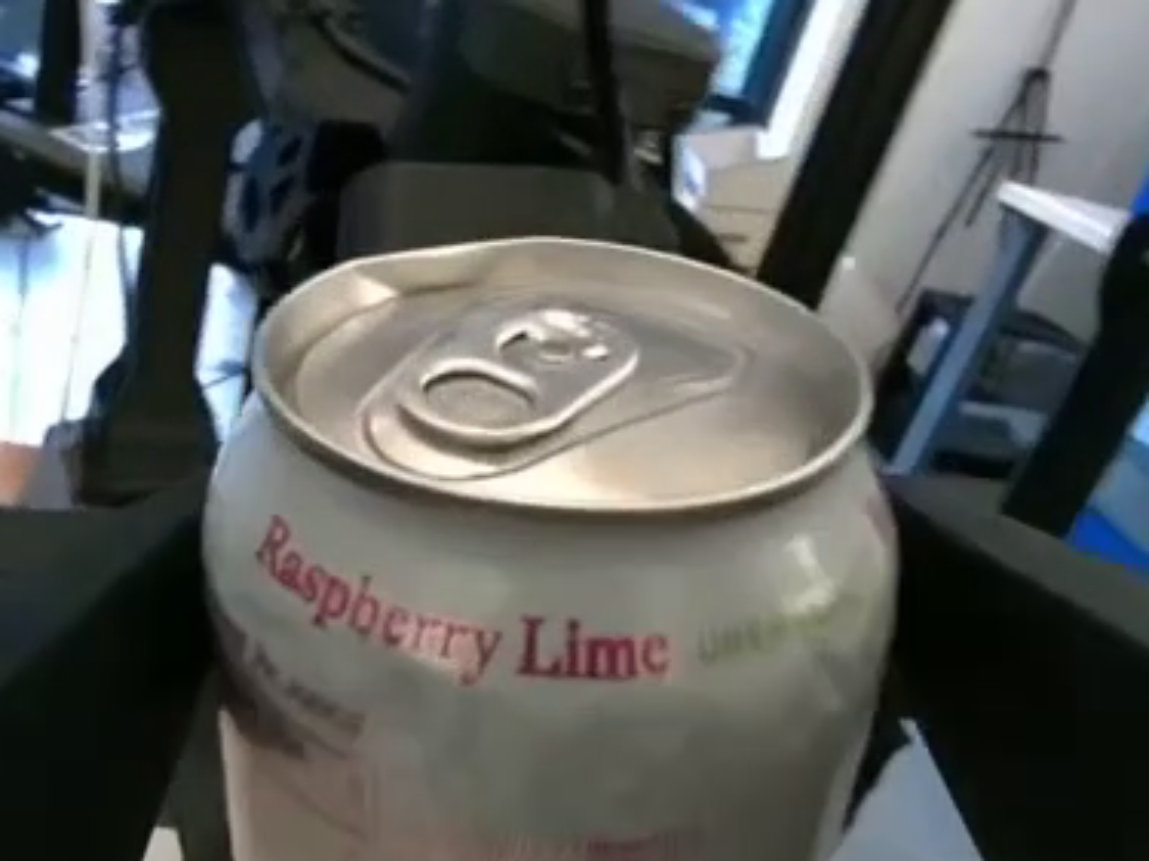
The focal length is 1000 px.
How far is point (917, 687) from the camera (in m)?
0.094
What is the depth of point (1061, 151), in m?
3.410
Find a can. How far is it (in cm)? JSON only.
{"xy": [549, 580], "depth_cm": 7.4}
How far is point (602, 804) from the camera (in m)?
0.074
